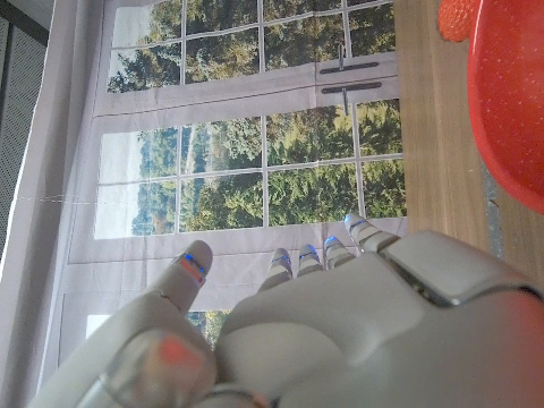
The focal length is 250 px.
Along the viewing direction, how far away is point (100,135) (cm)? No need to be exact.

around 65 cm

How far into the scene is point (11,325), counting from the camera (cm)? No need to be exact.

around 58 cm

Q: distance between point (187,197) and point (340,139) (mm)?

around 347 mm

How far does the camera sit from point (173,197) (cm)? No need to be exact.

around 58 cm

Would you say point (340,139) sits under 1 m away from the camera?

yep

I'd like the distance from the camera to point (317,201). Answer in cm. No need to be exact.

around 51 cm

